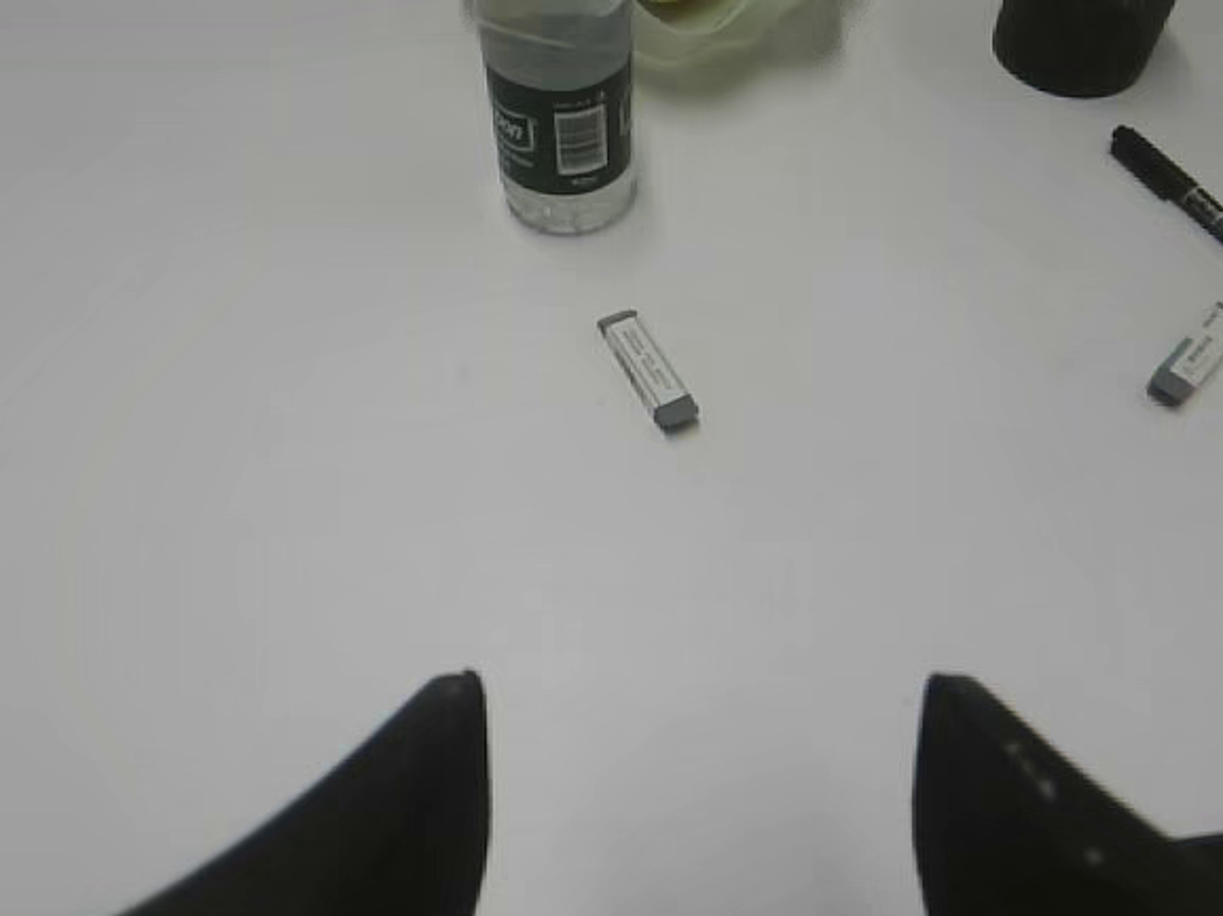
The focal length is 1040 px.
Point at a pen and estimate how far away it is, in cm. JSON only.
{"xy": [1169, 180], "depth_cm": 47.7}
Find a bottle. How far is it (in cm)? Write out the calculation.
Location: (557, 53)
Edge pixels: (493, 117), (628, 116)
Size in the image = √((628 − 493)² + (117 − 116)²) = 135 px
Actual size ≈ 5.4 cm
Distance = focal length × actual size ÷ size in the image = 1040 × 5.4 ÷ 135 = 41.6 cm
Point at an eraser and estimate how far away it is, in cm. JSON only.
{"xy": [1200, 354], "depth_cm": 42.0}
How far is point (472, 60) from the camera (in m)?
0.521
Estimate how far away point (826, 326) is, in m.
0.435
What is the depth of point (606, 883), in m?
0.315
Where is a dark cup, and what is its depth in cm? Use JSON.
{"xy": [1069, 47], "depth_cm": 49.7}
